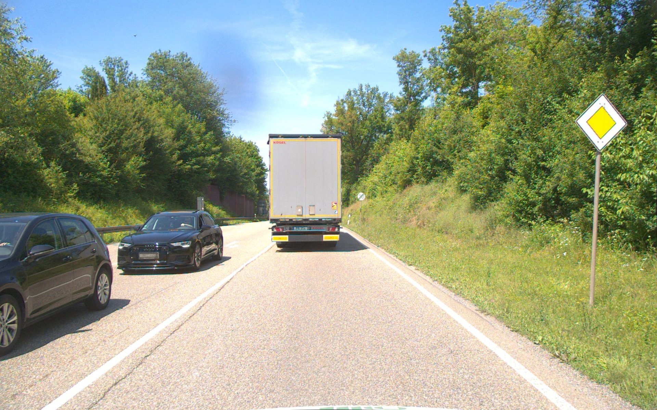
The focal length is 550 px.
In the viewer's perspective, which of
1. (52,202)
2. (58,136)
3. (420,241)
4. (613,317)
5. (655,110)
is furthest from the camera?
(58,136)

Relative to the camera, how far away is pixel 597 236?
1412 centimetres

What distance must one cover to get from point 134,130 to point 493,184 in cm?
2711

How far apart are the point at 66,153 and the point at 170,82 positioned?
148 feet

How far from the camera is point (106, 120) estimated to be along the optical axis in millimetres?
39126

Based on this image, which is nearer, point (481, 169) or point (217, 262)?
point (217, 262)

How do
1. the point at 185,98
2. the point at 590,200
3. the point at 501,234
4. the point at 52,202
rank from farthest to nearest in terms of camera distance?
the point at 185,98
the point at 52,202
the point at 501,234
the point at 590,200

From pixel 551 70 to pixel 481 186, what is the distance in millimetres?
4937

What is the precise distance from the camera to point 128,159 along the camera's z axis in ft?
128

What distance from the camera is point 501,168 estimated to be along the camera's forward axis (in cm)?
2182

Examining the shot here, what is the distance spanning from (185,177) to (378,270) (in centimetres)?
4553

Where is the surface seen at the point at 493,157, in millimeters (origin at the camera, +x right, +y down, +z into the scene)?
(6293, -1666, 21754)

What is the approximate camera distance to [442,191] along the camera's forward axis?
2590 centimetres

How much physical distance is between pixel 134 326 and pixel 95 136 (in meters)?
30.6

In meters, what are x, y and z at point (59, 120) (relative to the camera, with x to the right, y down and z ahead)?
(-17.27, -4.86, 34.73)

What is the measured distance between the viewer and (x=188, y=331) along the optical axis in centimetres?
673

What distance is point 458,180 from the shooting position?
27.2 metres

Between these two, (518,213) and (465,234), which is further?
(465,234)

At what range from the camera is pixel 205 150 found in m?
60.7

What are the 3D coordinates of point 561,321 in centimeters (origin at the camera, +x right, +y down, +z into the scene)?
(284, 142, 689)

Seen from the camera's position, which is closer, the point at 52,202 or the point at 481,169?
the point at 481,169

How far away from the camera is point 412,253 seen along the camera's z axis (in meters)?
17.2

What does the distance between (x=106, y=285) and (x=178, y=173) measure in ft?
160
